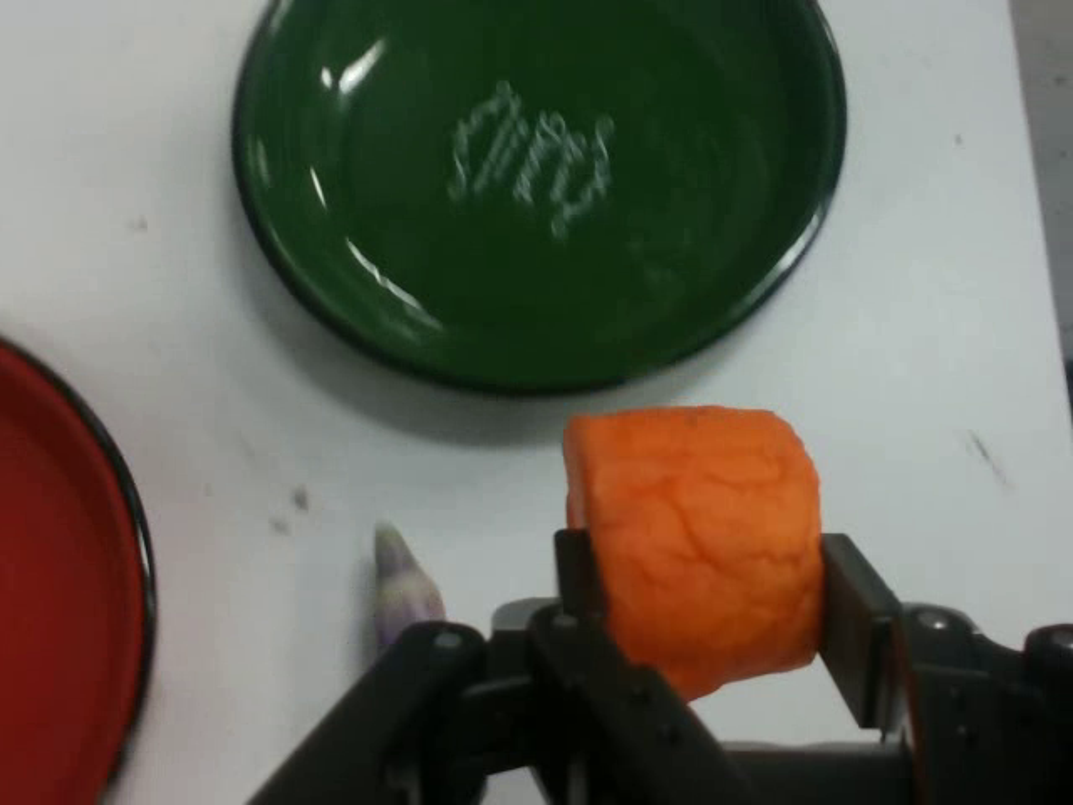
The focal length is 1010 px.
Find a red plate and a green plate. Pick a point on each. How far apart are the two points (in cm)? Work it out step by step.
Red plate: at (59, 569), depth ≈ 35.7 cm
Green plate: at (537, 166), depth ≈ 39.7 cm
Gap in the image plane ≈ 22.5 cm
Depth gap = 39.7 - 35.7 = 4.0 cm
Total distance = √(gap in the image plane² + depth gap²) = √(22.5² + 4.0²) = 22.9 cm
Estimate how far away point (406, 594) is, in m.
0.33
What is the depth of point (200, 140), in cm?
40.8
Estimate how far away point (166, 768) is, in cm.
34.5
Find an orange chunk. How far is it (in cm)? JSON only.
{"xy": [698, 540], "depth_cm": 16.4}
